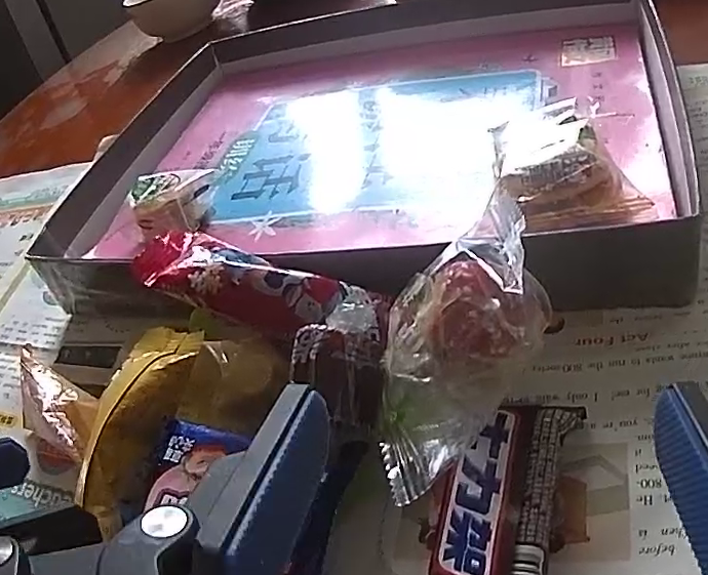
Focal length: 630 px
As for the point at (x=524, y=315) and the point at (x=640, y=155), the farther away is the point at (x=640, y=155).
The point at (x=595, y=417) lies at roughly 18.3 cm from the camera.
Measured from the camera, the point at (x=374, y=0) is 51.4 cm away.
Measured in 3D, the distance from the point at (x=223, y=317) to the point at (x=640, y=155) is 17.9 cm.
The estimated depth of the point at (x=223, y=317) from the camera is 21.5 cm.
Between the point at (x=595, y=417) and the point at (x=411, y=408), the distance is 6.0 cm.
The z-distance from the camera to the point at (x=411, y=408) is 16.9 cm.
